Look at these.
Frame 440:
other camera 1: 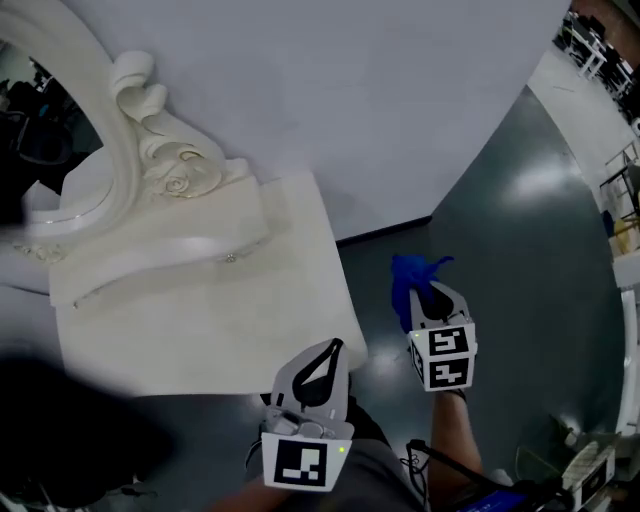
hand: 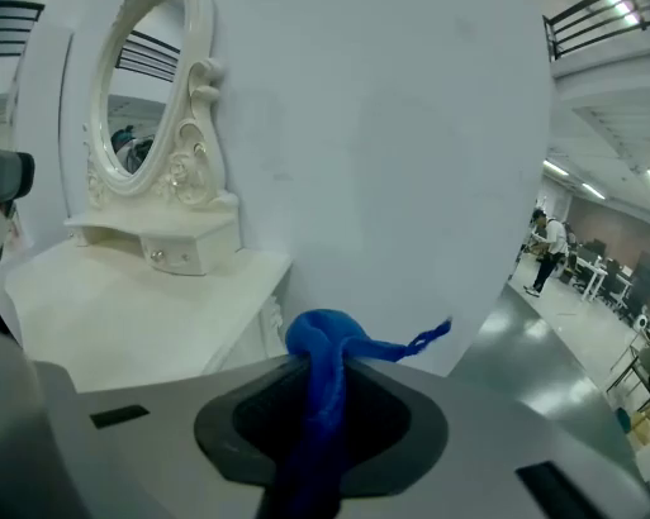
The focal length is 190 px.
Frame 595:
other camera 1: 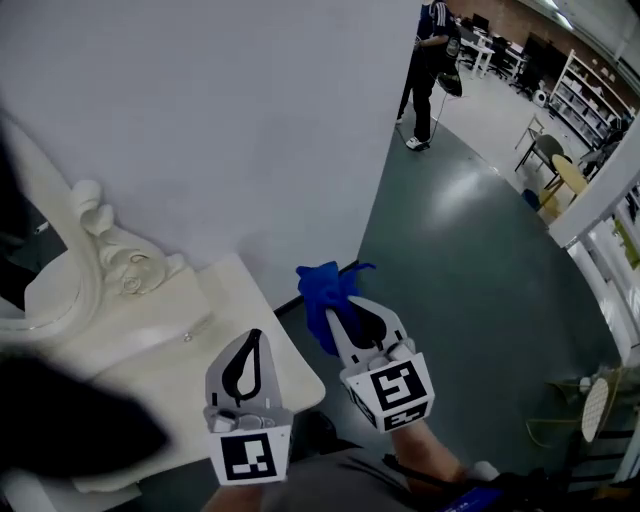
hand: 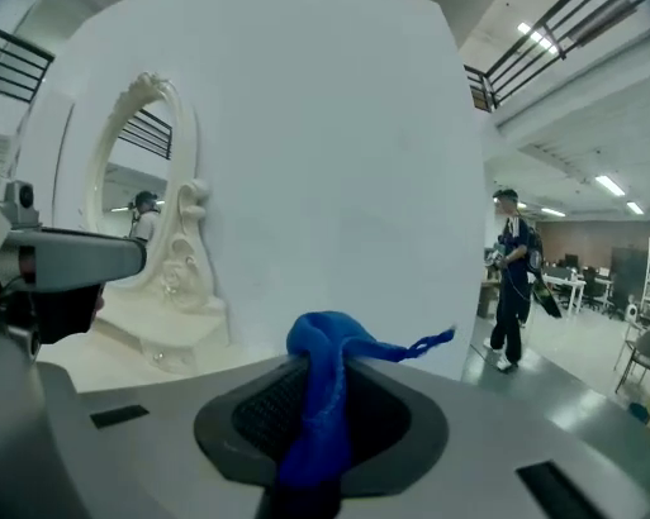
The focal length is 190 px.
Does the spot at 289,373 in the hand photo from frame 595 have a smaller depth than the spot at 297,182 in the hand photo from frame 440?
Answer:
yes
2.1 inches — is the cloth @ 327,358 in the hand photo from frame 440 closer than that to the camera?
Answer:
no
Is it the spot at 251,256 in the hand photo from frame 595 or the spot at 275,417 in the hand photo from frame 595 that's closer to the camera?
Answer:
the spot at 275,417 in the hand photo from frame 595
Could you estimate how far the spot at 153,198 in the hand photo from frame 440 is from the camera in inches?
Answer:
approximately 15.5 inches
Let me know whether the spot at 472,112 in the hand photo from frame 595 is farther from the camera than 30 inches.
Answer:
no
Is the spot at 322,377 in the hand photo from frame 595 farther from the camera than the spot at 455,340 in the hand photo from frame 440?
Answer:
no
